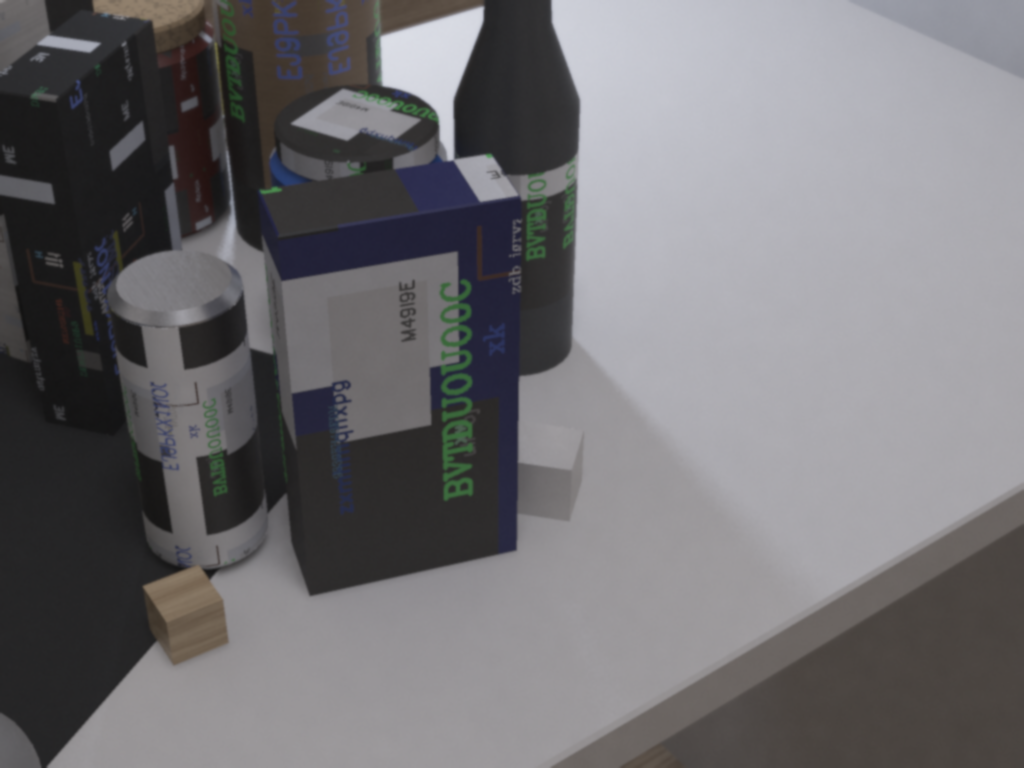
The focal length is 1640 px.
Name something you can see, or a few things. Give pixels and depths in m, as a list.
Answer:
- box [396, 367]: 0.643 m

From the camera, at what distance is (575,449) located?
733mm

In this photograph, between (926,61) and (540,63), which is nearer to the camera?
(540,63)

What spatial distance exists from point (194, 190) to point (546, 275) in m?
0.234

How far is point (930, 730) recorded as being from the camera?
1.439m

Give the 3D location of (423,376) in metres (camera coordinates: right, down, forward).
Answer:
(-0.035, -0.003, 0.650)

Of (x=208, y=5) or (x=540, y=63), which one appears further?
(x=208, y=5)

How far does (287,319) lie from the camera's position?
24.17 inches

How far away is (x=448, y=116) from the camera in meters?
1.058

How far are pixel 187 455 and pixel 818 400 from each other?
12.61 inches

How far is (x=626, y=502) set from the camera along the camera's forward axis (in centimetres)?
75.0

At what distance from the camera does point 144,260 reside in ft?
2.166

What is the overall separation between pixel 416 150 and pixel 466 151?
32 millimetres

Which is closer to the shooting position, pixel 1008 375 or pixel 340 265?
pixel 340 265

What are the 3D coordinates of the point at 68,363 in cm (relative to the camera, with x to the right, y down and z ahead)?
(-20.7, -1.0, 76.5)

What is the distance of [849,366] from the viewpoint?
2.748 ft

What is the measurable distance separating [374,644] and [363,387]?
11.1 centimetres

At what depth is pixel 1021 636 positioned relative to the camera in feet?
4.276
